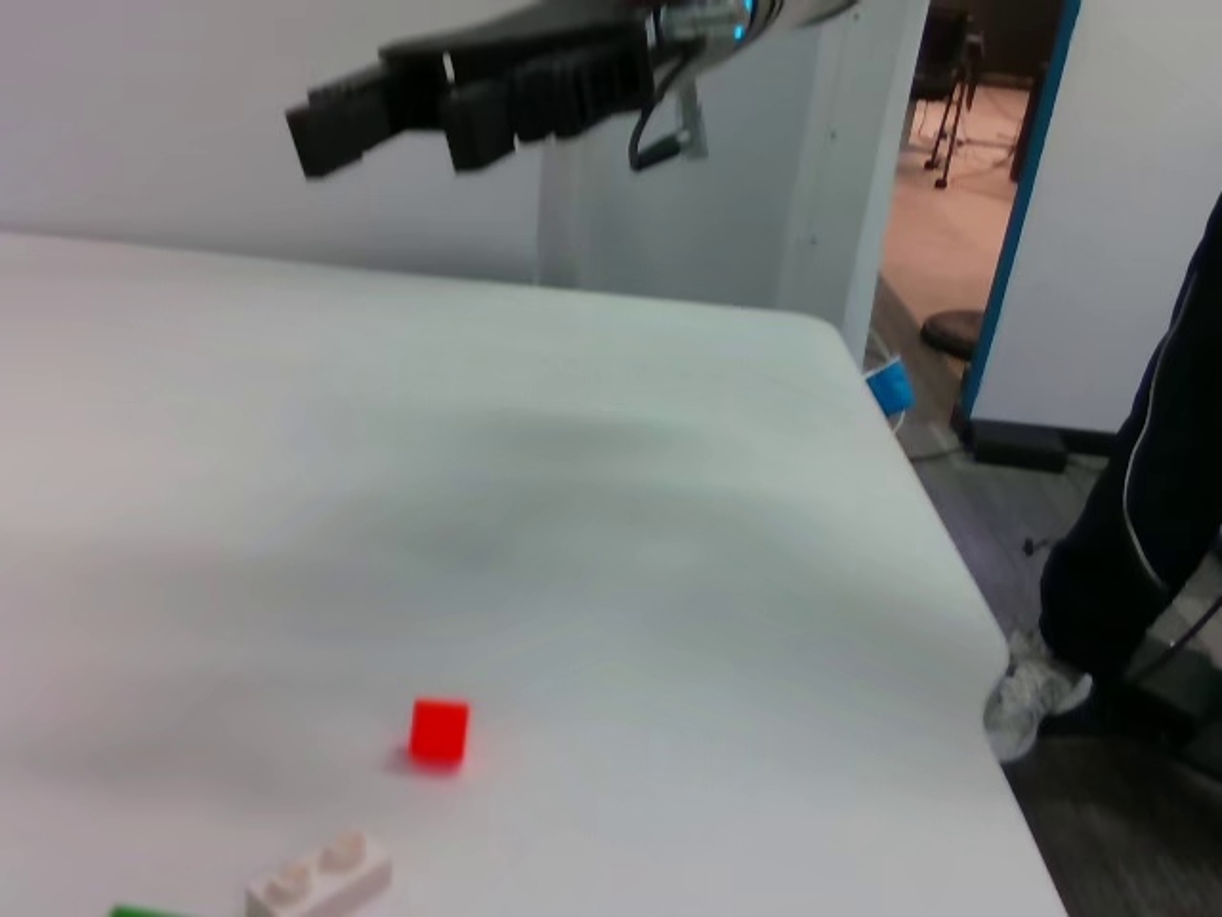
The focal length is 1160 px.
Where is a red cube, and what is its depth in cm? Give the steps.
Position in the image: (436, 730)
Opposite edges: (434, 773), (443, 699)
Size in pixels = √((443 − 434)² + (773 − 699)²) = 75 px
Real size ≈ 2.2 cm
Distance = focal length × real size ÷ size in pixels = 1160 × 2.2 ÷ 75 = 34.0 cm
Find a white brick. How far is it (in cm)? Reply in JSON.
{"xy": [319, 877], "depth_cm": 28.1}
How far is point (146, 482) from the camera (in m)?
0.475
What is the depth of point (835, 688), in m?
0.388
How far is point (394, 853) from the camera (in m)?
0.304
